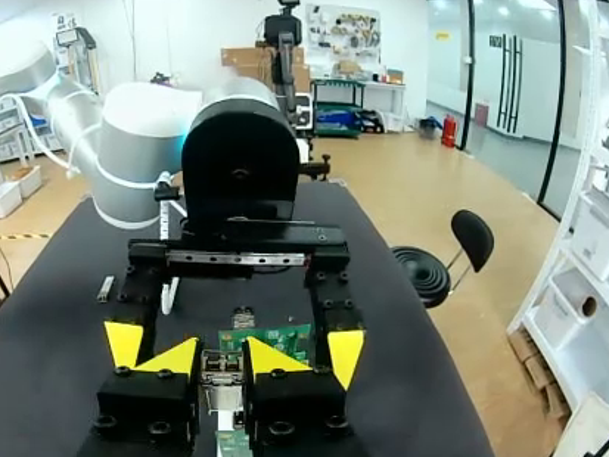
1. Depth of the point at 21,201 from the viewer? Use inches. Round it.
Roughly 83 in
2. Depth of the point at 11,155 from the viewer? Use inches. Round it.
Roughly 117 in
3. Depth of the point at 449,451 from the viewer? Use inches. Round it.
Roughly 10 in
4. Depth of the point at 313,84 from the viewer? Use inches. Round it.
Roughly 143 in
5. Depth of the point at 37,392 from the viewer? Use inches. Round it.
Roughly 9 in
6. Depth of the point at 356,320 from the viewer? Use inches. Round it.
Roughly 6 in
